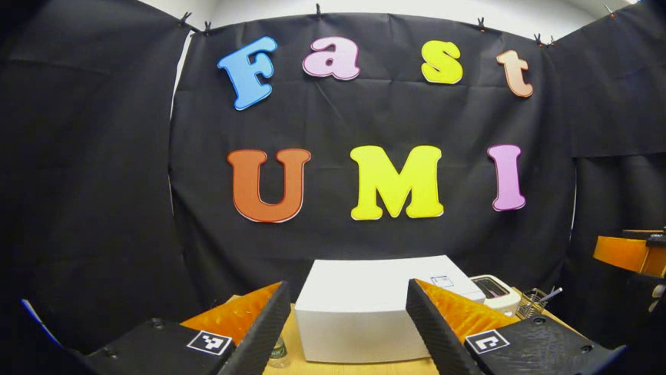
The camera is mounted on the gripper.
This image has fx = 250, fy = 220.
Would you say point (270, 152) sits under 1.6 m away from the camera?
Yep.

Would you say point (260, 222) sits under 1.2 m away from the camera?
Yep.

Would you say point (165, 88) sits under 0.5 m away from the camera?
Nope.

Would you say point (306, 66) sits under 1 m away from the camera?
Yep.

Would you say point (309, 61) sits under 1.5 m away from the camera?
Yep.

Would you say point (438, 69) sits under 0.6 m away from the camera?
Nope.

